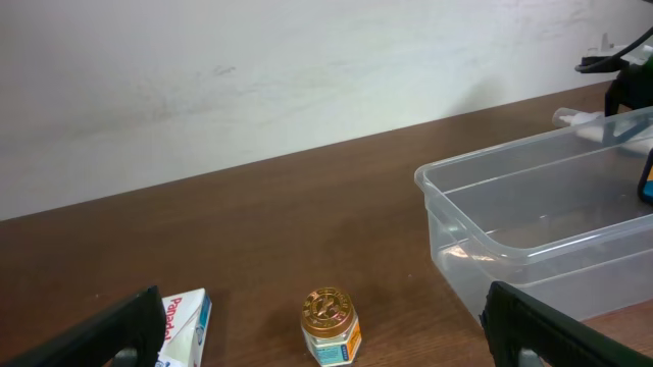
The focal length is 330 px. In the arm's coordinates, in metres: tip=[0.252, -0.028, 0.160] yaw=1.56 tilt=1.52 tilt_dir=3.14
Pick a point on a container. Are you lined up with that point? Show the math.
Container: pixel (330, 317)
Where the gripper would land, going straight down: below the image
Gap right in the image ≈ -0.018 m
Gap up in the image ≈ 0.093 m
Image right, in the arm's axes = (cos(yaw), sin(yaw)) = (cos(1.56), sin(1.56)) = (0.011, 1.000)
Image up, in the arm's axes = (-sin(yaw), cos(yaw)) = (-1.000, 0.011)
Move = gap right × image right + gap up × image up = -0.018 × (0.011, 1.000) + 0.093 × (-1.000, 0.011) = (-0.093, -0.017) m
New position = tip + move = (0.252, -0.028) + (-0.093, -0.017) = (0.159, -0.045) m
Distance to move = √((-0.093)² + (-0.017)²) = 0.095 m
Lined up (within 0.02 m)? 0.095 ≥ 0.02, so no
